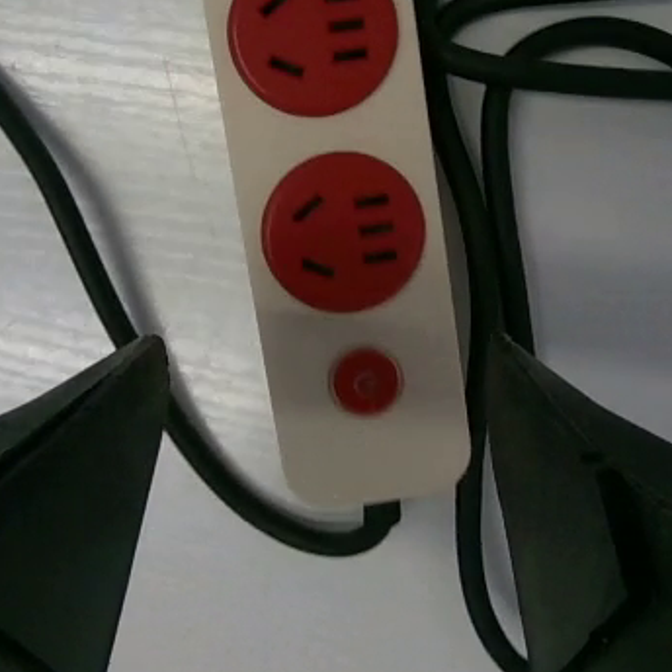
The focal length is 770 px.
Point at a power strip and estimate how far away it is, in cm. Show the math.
Position in the image: (315, 88)
Edges: (231, 154), (426, 128)
Size in pixels = sqrt((426 - 231)^2 + (154 - 128)^2) = 197 px
True size ≈ 4.3 cm
Distance = focal length * true size / size in pixels = 770 * 4.3 / 197 = 16.8 cm
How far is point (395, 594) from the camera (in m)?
0.222
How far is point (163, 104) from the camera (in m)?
0.200
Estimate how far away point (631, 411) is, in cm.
20.5
